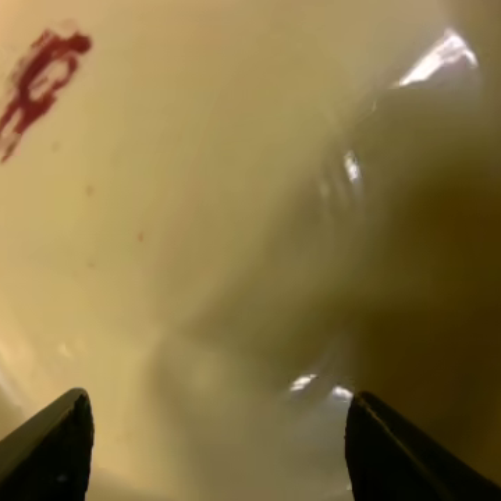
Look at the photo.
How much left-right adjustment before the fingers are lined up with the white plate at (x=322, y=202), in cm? 2.5 to the right
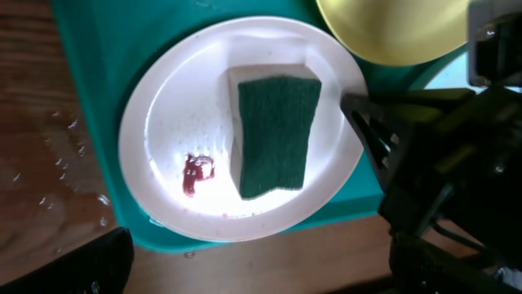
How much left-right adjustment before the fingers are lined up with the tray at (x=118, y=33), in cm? 8.2 to the left
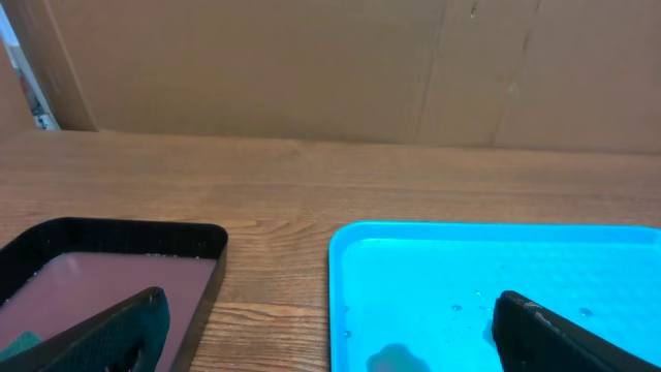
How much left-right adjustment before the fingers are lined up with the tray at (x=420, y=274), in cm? 8.9 to the right
